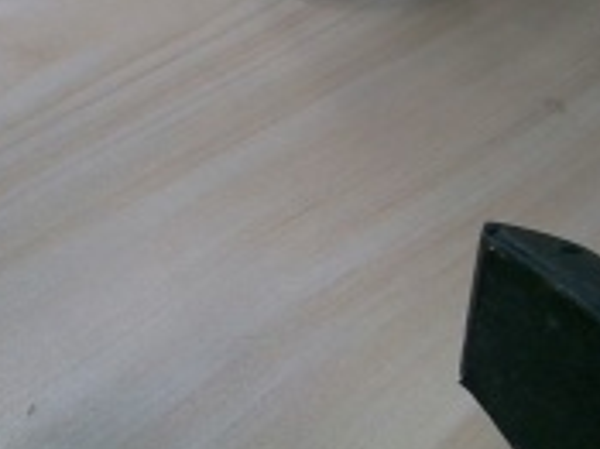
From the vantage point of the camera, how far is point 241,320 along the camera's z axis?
0.16 m

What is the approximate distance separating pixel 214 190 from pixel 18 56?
0.211 feet

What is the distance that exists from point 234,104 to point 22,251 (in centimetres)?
7.3

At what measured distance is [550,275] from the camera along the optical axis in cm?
9.1

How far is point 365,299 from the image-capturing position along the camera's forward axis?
0.18 m

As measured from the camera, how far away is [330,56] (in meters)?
0.22

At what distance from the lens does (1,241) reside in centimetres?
15.6

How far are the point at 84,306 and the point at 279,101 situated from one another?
8.3cm

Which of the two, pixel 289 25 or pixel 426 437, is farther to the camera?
pixel 289 25

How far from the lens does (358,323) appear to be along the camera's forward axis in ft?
0.57

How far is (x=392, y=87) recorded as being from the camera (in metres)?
0.22

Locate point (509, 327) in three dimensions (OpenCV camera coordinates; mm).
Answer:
(25, 12, 98)

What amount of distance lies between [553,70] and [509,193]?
0.06 metres

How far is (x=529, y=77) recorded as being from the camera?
0.803 ft

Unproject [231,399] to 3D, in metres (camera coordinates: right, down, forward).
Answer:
(-0.014, 0.036, 0.153)

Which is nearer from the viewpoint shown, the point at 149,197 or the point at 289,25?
the point at 149,197

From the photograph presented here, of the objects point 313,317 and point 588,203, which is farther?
point 588,203

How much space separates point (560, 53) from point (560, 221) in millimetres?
70

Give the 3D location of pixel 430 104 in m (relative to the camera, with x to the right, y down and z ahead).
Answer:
(0.035, -0.034, 0.224)

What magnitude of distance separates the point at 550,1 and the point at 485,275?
19.7cm

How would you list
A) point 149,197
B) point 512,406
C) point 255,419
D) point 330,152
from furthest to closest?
point 330,152 > point 149,197 > point 255,419 > point 512,406

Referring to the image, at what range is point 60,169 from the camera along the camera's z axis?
17.1 cm

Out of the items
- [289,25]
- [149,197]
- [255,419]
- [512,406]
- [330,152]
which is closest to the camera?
[512,406]
